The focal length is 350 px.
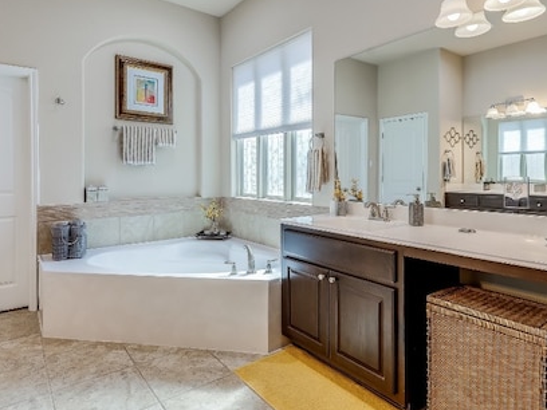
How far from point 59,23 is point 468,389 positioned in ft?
13.0

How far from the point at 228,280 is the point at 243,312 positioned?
0.78ft

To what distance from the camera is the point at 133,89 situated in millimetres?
3515

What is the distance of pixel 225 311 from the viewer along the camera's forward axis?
96.6 inches

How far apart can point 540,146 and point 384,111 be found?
0.95 metres

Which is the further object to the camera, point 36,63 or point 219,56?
point 219,56

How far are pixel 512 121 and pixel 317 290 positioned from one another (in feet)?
4.61

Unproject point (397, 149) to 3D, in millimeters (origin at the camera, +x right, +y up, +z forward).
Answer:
(822, 375, 2321)

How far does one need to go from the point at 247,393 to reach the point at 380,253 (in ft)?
3.45

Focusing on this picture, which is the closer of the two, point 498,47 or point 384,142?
point 498,47

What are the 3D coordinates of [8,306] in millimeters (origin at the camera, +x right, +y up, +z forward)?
(-2301, -868, 3173)

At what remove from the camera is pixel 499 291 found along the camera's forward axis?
1.86 metres

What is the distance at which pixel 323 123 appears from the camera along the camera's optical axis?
110 inches

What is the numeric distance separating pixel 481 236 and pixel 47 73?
11.6 ft

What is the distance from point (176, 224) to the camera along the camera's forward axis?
12.6ft

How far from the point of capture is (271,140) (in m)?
3.51

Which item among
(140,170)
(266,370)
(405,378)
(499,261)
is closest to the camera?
(499,261)

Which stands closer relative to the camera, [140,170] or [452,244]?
[452,244]

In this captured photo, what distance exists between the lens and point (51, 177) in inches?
124

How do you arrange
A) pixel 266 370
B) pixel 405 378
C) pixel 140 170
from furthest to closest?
pixel 140 170 → pixel 266 370 → pixel 405 378

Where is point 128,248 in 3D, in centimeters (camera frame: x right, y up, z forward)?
(-137, -40, 339)

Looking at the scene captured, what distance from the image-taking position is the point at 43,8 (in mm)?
3010

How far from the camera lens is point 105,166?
345 centimetres
